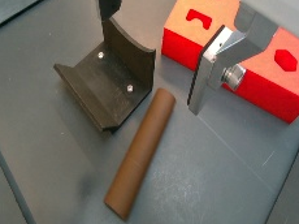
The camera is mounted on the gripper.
the peg at pixel 142,152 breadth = 33 mm.
depth of the peg at pixel 142,152 = 273 mm.
